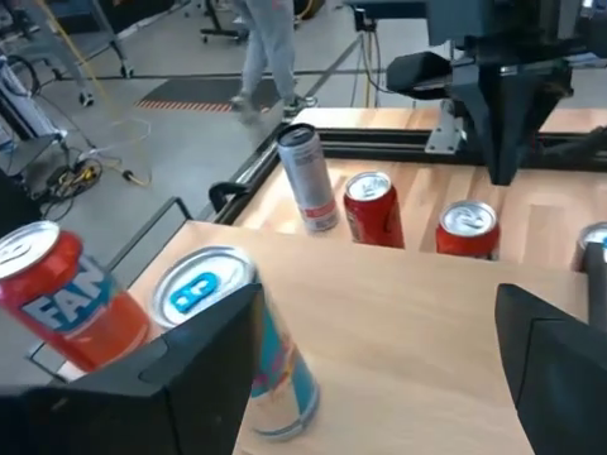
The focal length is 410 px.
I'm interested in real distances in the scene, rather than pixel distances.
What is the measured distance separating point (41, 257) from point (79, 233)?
236.1 cm

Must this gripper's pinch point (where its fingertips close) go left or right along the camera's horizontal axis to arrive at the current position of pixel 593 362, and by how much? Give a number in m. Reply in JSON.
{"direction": "right", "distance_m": 0.028}

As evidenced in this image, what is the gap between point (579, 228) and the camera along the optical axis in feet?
1.634

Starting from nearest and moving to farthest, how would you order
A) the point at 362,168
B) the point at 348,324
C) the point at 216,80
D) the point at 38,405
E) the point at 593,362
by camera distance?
the point at 38,405, the point at 593,362, the point at 348,324, the point at 362,168, the point at 216,80

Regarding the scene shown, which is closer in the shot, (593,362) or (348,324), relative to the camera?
(593,362)

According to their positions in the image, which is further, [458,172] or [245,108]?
[245,108]

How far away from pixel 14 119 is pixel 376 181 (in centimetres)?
344.3

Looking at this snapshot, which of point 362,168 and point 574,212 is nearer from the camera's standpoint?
point 574,212

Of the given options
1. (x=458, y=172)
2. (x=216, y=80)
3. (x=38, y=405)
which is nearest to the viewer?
(x=38, y=405)

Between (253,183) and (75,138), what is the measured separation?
3.159m

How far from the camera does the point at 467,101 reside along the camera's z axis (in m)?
0.280

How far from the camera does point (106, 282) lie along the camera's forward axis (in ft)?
1.059

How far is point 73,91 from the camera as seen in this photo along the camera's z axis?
13.295 ft

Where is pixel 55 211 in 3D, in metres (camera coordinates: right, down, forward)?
(-1.530, -0.098, 2.648)

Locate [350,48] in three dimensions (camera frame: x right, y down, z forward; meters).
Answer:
(0.398, -1.483, 3.377)

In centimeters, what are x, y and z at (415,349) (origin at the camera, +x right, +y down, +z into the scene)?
(7.9, 8.6, 28.3)

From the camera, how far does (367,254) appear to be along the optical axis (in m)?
0.363

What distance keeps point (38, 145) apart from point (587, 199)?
3.480 m

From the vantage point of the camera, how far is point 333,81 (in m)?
3.029

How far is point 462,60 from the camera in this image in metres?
0.279

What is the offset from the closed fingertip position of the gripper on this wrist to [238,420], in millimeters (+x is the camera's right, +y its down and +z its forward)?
(-33, 21, -21)

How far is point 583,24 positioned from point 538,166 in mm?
421

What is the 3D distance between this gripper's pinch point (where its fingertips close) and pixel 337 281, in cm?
24.3

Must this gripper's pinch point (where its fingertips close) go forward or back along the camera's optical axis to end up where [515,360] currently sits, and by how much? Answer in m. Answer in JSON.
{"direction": "back", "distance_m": 0.023}

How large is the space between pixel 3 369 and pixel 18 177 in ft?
5.059

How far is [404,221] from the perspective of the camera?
0.596 m

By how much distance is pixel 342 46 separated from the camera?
3.482 metres
